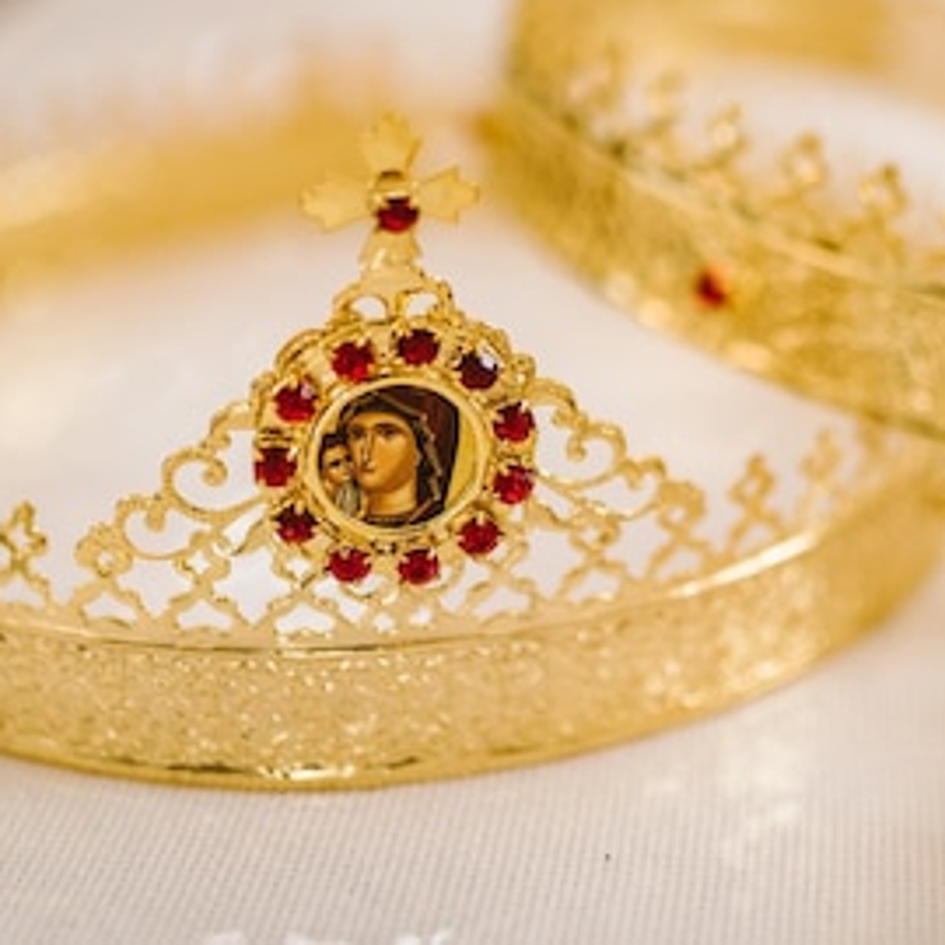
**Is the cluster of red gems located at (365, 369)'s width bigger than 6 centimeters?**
no

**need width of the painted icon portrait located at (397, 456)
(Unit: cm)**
2.2 centimeters

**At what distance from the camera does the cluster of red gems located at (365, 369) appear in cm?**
45.2 centimeters

